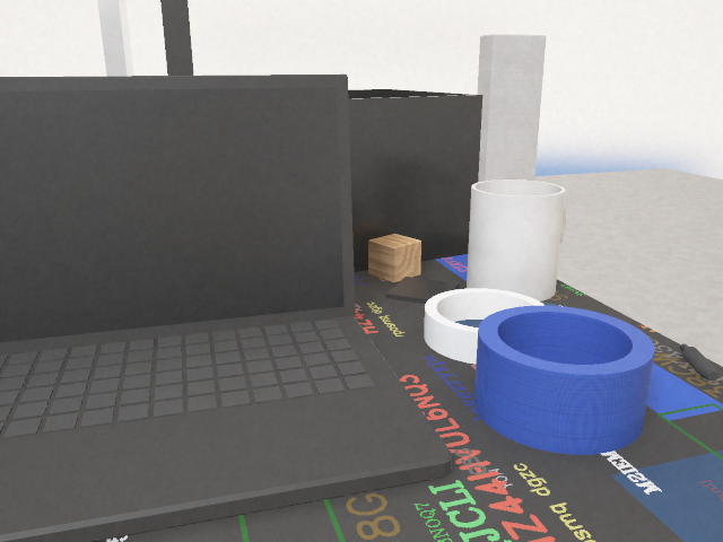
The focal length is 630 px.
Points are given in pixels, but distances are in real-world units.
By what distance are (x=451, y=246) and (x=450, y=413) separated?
1.083ft

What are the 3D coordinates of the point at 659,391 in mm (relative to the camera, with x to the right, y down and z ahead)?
(191, 77, 406)

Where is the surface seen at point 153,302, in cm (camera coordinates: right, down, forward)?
(-15.0, 2.2, 45.5)

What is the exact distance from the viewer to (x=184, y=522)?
287 mm

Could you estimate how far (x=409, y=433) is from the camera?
34.0 centimetres

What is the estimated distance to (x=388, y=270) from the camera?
23.99 inches

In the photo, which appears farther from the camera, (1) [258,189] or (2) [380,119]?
(2) [380,119]

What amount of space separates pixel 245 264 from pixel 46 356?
0.15 m

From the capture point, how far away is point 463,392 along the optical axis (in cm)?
40.6

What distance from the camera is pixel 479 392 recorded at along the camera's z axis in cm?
37.6

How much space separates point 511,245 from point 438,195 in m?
0.14

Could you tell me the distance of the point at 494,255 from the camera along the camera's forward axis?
551 mm

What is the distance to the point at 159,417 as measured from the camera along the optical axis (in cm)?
35.6

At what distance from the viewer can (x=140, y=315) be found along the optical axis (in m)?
0.45

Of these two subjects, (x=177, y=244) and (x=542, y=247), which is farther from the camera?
(x=542, y=247)

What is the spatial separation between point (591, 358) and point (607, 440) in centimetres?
7.5

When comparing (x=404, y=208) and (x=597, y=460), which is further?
(x=404, y=208)
